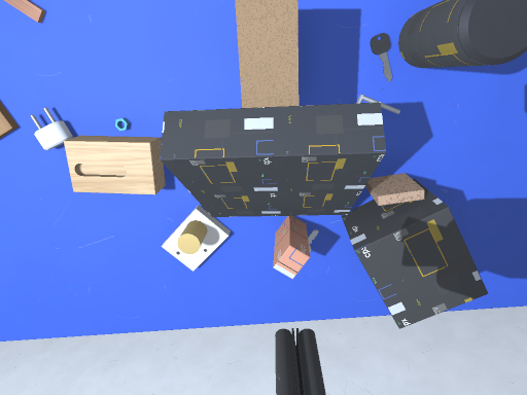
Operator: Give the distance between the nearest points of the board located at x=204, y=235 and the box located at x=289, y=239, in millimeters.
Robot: 57mm
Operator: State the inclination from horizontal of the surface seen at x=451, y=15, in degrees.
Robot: 90°
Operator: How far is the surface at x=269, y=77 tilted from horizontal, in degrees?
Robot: 0°
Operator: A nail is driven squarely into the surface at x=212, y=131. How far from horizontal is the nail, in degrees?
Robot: 52°
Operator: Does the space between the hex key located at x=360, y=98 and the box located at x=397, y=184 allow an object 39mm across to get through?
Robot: yes
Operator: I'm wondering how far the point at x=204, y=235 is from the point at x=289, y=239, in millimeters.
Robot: 109mm
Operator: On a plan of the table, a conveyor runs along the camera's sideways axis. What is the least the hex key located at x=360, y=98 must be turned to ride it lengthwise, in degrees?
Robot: 21°
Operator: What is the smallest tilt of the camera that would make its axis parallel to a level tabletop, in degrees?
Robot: 69°
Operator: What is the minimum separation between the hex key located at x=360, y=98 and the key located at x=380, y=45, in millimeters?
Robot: 21mm
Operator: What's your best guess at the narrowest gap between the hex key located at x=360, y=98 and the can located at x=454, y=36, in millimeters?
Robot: 43mm
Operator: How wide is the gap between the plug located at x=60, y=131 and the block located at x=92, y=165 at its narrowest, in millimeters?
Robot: 6mm
